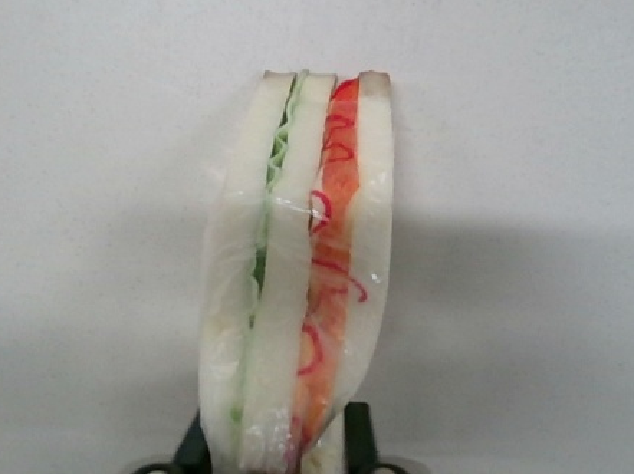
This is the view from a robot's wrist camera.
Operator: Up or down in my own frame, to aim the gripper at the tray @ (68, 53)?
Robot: up
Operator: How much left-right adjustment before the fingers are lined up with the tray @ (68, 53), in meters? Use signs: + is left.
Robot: +0.08
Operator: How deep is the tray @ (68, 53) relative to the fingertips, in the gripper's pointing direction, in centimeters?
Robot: 6
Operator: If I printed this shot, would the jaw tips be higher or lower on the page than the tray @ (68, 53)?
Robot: lower
